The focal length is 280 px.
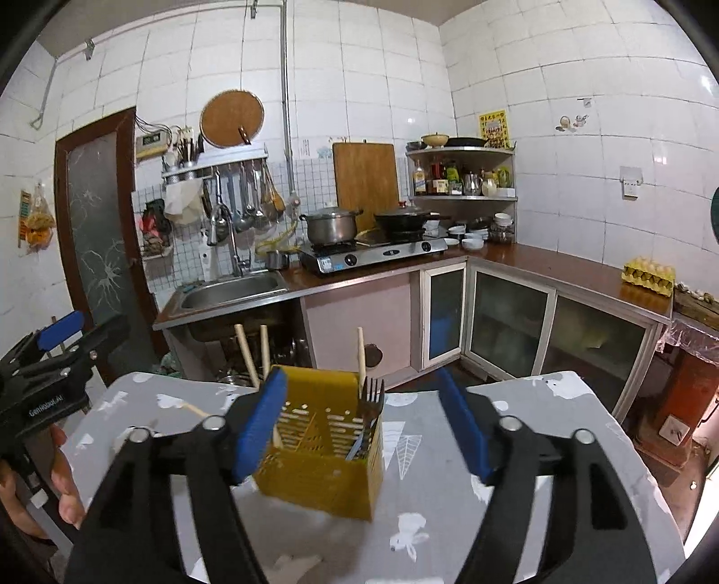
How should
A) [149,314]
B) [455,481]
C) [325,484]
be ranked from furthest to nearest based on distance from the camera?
[149,314] > [455,481] > [325,484]

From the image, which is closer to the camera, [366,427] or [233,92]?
[366,427]

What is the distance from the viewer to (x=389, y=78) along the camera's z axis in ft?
4.917

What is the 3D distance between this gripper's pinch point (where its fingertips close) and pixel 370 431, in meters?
0.159

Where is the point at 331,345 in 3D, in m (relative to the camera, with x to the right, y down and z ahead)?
(-0.132, 0.229, 1.232)

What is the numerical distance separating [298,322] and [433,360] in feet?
2.663

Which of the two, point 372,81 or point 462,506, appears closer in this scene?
point 462,506

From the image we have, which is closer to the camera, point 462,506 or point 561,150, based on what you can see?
point 462,506

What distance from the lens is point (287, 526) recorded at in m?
0.235

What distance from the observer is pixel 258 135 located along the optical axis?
128.9 cm

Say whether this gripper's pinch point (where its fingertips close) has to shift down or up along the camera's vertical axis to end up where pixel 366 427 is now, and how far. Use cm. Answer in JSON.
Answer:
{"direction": "down", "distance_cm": 10.1}

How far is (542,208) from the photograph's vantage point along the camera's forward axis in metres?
1.411

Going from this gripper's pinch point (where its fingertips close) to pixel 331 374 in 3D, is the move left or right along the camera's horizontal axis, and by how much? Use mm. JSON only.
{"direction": "left", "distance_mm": 32}

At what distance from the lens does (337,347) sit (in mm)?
1253

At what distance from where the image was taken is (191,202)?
112.2 cm

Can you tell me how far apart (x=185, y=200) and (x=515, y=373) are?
6.218 ft

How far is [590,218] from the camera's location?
1.118 metres

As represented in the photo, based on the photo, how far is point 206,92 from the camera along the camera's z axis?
106.5 centimetres

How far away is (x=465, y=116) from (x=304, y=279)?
5.805ft

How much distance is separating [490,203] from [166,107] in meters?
2.176

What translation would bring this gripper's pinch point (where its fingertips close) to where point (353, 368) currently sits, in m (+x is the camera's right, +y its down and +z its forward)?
(-0.037, 0.325, 1.209)

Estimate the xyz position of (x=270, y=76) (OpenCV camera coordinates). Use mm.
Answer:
(-534, -1293, 1190)

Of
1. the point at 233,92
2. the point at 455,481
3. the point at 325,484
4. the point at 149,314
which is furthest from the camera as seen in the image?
the point at 149,314

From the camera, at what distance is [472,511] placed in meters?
0.234

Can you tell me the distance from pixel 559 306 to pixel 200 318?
145.1 cm

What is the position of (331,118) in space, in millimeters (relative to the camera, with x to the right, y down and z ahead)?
(-178, -1073, 1436)

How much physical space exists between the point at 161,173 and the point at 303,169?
0.812 meters
